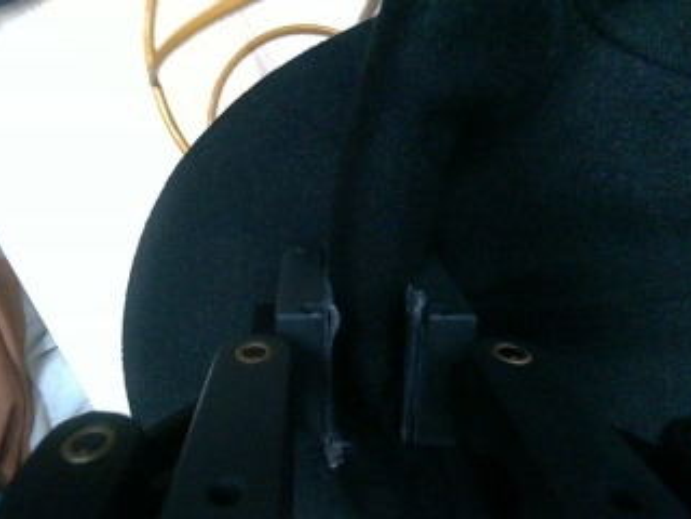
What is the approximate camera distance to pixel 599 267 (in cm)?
12.7

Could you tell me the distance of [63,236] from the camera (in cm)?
34.9

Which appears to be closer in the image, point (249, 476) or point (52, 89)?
point (249, 476)

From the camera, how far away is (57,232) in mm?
348

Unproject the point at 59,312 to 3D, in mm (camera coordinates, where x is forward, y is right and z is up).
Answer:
(354, -227, -42)

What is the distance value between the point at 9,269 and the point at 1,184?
0.081 m

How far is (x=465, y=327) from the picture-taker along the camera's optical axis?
0.260 feet

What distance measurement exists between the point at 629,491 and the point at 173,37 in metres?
0.392

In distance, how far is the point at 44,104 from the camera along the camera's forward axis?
1.112 ft

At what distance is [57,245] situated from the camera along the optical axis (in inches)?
13.74

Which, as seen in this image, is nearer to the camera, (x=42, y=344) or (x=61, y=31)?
(x=61, y=31)

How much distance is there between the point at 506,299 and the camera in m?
0.133

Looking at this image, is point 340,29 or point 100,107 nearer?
point 100,107

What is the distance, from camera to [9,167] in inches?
13.32

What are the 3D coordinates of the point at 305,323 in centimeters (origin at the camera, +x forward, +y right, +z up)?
(8.0, -0.7, -1.1)

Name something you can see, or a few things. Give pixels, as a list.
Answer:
- dark fabric [523,163]

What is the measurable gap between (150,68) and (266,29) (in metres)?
0.095

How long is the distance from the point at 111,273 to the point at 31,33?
190 mm
